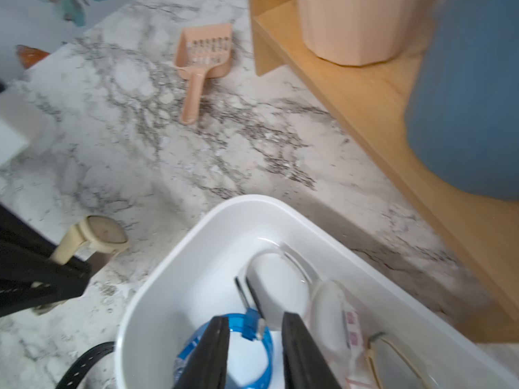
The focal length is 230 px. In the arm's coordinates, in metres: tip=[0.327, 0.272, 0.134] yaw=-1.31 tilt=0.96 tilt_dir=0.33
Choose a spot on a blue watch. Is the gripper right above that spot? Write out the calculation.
Blue watch: at (268, 349)
Where the gripper would land: (259, 329)
Error right in the image: about 0.005 m
Error up in the image: about -0.012 m
Image right, in the arm's axes = (cos(yaw), sin(yaw)) = (cos(-1.31), sin(-1.31)) = (0.258, -0.966)
Image up, in the arm's axes = (-sin(yaw), cos(yaw)) = (0.966, 0.258)
Move = error right * image right + error up * image up = 0.005 * (0.258, -0.966) + (-0.012) * (0.966, 0.258) = (-0.010, -0.008) m
Goal = tip + move = (0.327, 0.272) + (-0.010, -0.008) = (0.317, 0.264) m
Length of the move = sqrt((-0.010)^2 + (-0.008)^2) = 0.013 m
Lined up (within 0.02 m)? 0.013 < 0.02, so yes
